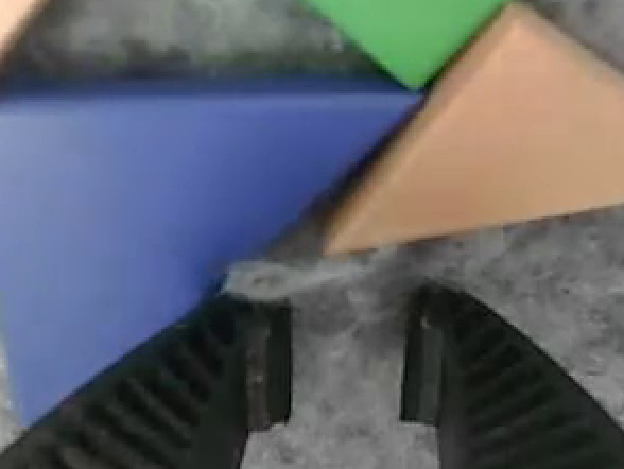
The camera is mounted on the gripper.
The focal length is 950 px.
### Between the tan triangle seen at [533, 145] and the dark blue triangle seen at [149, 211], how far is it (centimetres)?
4.7 centimetres

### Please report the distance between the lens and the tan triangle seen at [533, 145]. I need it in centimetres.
11.1 centimetres

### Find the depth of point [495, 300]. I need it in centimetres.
13.1 centimetres

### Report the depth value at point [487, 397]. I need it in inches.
4.2 inches

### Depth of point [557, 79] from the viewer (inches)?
4.2 inches

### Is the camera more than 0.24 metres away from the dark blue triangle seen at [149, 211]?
no

